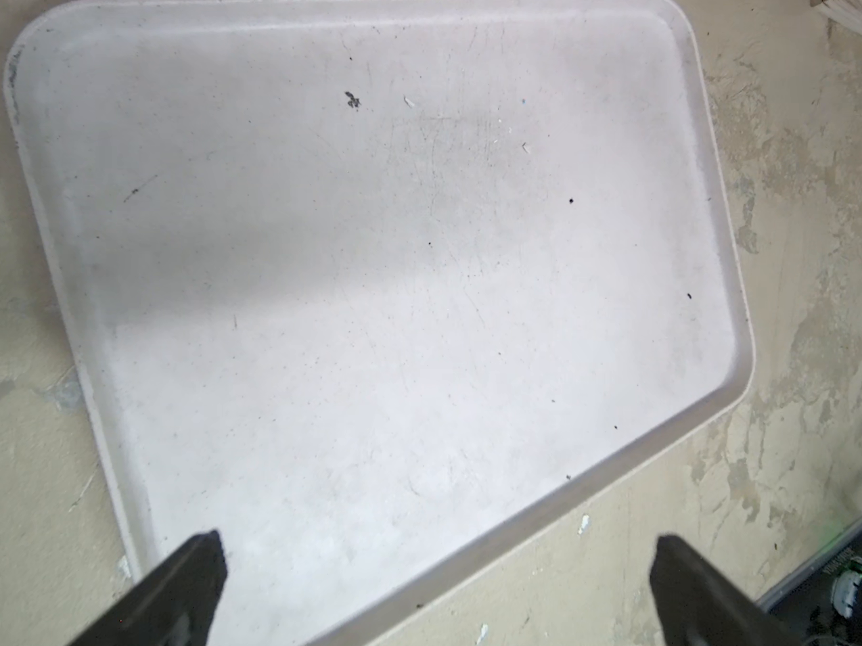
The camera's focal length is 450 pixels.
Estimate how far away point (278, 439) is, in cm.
19.9
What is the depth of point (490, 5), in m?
0.255
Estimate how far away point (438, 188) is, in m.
0.240
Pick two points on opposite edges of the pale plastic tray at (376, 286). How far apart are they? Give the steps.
Real size ≈ 38.3 cm
Edge pixels: (75, 360), (728, 232)
Size in pixels = √((728 − 75)² + (360 − 232)²) = 665 px
